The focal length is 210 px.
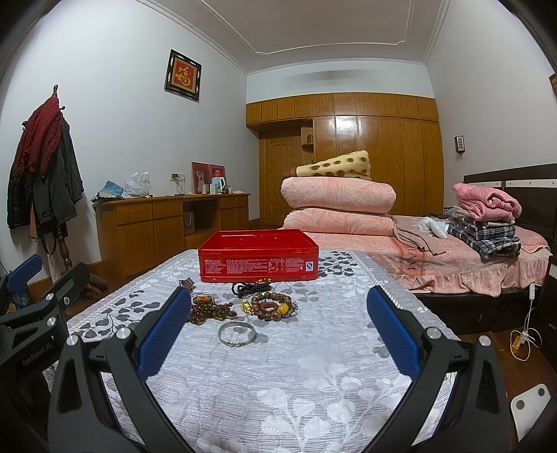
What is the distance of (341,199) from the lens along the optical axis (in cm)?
109.7

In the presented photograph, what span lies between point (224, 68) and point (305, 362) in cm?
412.0

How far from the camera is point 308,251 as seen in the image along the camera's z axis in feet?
1.375

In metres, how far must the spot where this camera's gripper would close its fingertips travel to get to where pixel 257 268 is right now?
0.290

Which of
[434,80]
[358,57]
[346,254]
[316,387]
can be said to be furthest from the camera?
[358,57]

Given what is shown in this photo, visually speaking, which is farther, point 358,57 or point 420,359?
point 358,57

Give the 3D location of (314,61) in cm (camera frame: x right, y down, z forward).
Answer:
(67.9, -322.6, 315.6)

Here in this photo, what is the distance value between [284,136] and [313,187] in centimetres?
332.4

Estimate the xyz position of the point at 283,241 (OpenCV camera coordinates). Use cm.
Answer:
(1.2, 3.7, 63.9)

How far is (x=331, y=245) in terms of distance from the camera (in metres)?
0.962

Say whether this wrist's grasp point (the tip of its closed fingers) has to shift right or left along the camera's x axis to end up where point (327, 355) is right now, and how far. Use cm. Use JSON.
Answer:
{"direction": "right", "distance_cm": 5.3}

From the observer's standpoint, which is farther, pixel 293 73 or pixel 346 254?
pixel 293 73

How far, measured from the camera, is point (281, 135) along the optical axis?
407.4 cm

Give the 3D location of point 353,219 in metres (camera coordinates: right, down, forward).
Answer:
(0.395, -0.052, 1.101)

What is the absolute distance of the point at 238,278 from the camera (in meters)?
0.412

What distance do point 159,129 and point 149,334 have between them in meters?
2.640

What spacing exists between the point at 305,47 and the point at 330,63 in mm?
604

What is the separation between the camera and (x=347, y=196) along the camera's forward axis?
1082 mm

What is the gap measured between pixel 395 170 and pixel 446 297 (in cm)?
285.5

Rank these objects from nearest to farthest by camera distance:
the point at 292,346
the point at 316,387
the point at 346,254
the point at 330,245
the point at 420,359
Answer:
the point at 420,359
the point at 316,387
the point at 292,346
the point at 346,254
the point at 330,245

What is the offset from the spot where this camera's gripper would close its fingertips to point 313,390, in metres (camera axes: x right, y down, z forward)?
(0.030, 0.111, 0.024)

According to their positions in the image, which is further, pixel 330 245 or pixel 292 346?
pixel 330 245

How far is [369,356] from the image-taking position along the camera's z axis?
0.627ft

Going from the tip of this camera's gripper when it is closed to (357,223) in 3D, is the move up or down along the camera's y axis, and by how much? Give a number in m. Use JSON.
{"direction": "up", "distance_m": 0.066}

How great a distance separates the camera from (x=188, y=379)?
0.520ft

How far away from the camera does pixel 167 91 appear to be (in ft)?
6.461

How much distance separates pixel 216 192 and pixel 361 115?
104.40 inches
